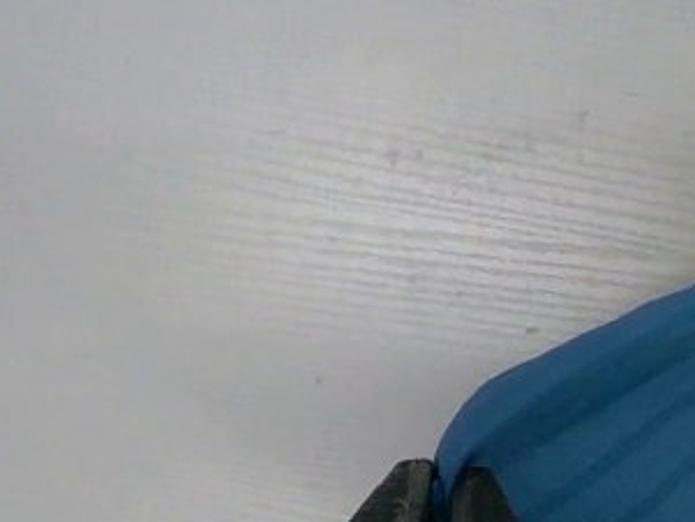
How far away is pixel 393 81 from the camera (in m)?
0.31

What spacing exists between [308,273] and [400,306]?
0.108ft

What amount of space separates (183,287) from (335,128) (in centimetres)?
7.4

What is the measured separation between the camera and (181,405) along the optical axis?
12.34 inches

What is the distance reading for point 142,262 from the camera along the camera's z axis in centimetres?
32.0

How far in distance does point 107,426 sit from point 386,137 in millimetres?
136

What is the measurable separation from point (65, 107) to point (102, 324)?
0.244ft

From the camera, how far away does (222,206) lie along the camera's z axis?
1.041 ft

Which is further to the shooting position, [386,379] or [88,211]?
[88,211]

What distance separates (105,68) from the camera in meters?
0.33

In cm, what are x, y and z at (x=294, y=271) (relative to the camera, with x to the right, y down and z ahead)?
(-1.7, 0.4, 31.1)

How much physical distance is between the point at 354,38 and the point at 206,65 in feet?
0.17

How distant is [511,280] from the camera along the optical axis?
0.30 meters

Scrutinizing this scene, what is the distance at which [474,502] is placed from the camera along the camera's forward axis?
117 mm

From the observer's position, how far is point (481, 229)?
30.1 centimetres

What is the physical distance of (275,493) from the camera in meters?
0.30

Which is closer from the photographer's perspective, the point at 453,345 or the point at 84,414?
the point at 453,345

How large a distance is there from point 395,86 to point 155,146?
0.08 meters

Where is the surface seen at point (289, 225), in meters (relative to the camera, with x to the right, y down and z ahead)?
(-0.019, -0.011, 0.313)

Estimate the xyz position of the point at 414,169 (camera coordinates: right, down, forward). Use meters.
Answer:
(0.023, -0.030, 0.307)

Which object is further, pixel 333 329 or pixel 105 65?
pixel 105 65
